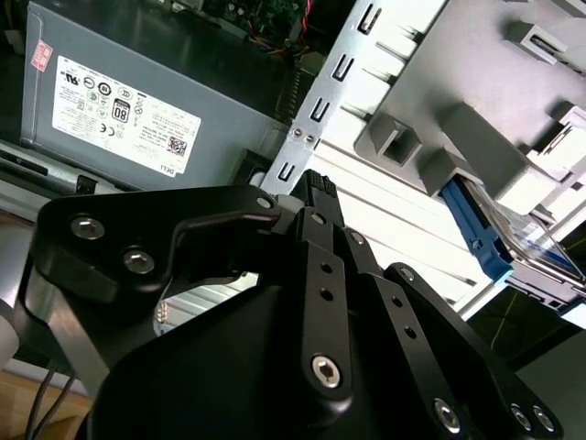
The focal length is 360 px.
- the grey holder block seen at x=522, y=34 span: 3.9 centimetres.
